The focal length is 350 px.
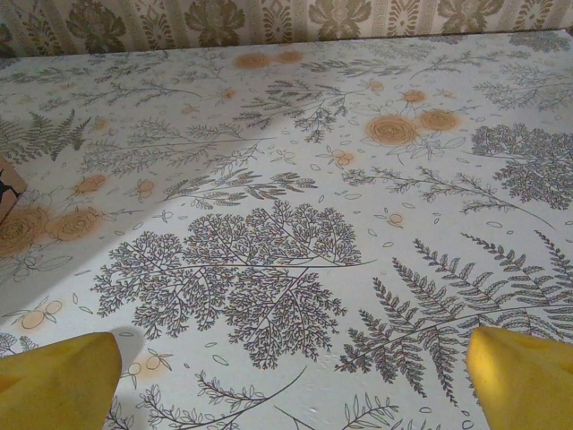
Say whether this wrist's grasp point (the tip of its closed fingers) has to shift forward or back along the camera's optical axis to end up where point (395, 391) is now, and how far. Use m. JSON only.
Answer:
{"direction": "forward", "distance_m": 0.062}

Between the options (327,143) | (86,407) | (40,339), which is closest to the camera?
(86,407)

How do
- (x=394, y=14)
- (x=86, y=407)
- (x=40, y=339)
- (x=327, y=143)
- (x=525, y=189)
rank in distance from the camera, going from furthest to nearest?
(x=394, y=14)
(x=327, y=143)
(x=525, y=189)
(x=40, y=339)
(x=86, y=407)

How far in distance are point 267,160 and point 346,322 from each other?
0.137m

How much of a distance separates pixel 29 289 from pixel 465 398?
0.778 feet

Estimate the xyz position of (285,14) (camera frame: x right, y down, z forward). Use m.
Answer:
(-0.004, -0.226, 0.392)

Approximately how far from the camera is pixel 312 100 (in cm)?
31.6

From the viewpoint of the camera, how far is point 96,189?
10.07 inches

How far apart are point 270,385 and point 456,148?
0.211 metres

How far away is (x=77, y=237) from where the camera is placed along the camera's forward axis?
0.741ft

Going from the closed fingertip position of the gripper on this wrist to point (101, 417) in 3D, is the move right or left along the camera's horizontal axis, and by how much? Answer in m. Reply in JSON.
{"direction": "left", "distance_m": 0.048}

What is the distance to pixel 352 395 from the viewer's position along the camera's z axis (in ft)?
0.510

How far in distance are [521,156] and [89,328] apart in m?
0.301

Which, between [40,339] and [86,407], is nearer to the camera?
[86,407]

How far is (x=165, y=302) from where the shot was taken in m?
0.191

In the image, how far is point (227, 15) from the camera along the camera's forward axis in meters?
0.393

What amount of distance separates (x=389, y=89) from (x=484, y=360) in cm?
28.3

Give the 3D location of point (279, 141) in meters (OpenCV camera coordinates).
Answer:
(-0.007, -0.059, 0.280)

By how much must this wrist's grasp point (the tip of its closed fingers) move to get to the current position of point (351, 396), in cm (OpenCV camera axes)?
(2.7, 4.5, 6.2)

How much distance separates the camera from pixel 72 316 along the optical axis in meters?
0.189

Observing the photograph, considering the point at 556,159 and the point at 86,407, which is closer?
the point at 86,407

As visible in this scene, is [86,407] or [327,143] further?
[327,143]

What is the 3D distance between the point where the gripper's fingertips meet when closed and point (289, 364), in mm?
81

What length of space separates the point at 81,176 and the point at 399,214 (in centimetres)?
23.6

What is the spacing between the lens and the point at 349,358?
0.545 ft

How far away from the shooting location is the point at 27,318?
0.190 metres

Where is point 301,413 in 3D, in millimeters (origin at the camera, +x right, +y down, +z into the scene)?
(5, 87, 152)
